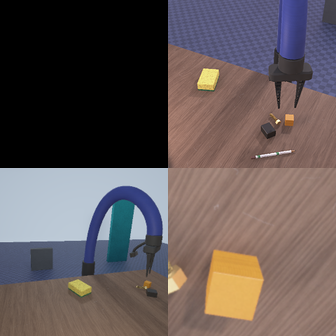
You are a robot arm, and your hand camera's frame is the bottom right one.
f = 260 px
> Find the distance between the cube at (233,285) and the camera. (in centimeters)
Its depth is about 14.2 centimeters.
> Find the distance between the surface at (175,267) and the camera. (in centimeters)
Its depth is about 15.9 centimeters.
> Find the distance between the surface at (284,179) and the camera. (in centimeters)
Its depth is about 14.8 centimeters.
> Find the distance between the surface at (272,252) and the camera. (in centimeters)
Its depth is about 16.7 centimeters.
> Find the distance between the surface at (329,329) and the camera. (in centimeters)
Its depth is about 19.9 centimeters.
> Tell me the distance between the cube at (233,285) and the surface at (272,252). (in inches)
I'd say 1.5 inches.
